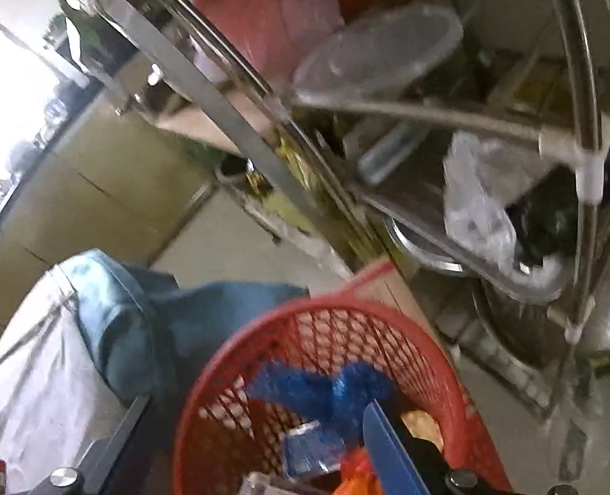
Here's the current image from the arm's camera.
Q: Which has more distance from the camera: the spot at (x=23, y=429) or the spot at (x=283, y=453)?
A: The spot at (x=23, y=429)
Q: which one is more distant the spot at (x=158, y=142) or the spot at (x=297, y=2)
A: The spot at (x=158, y=142)
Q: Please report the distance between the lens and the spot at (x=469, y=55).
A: About 56.3cm
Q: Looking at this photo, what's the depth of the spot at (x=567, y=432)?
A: About 36.4cm
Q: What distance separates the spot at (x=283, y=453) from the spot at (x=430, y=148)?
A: About 41.7cm
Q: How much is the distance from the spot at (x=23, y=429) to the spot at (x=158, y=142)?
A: About 137.7cm
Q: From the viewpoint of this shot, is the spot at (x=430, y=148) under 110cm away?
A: Yep
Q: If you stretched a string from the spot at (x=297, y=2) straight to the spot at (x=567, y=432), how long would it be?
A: About 65.2cm
